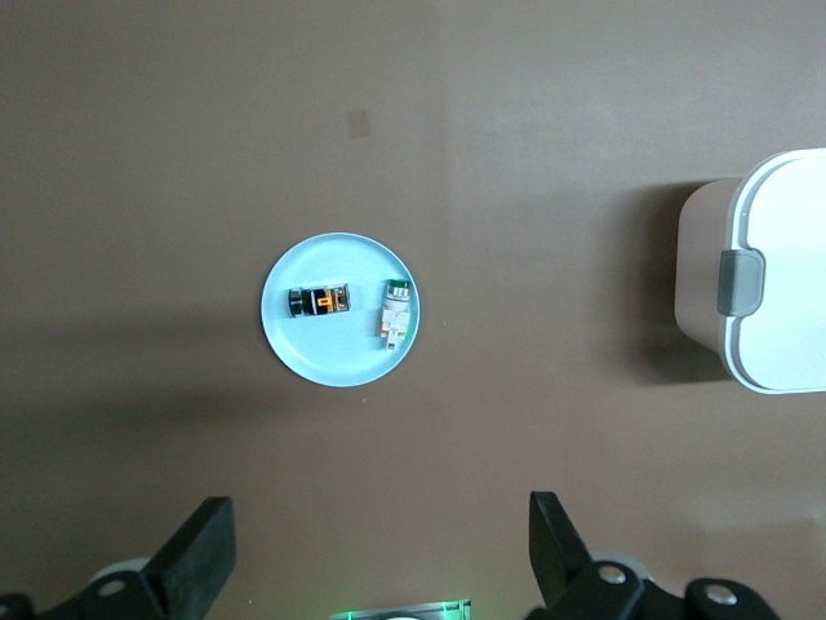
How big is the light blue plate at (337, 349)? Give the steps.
Real size ~ 18.6 cm
Edges: (261, 310), (418, 310)
Apparent size = 418 - 261 = 157 px
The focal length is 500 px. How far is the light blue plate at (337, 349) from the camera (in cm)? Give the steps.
Distance from the camera = focal length * real size / apparent size = 500 * 18.6 / 157 = 59.2 cm
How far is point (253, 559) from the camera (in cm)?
66.5
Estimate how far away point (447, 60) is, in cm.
55.6
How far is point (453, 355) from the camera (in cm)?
62.7
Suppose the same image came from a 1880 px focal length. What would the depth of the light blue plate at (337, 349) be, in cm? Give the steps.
Distance from the camera = focal length * real size / apparent size = 1880 * 18.6 / 157 = 222.7 cm
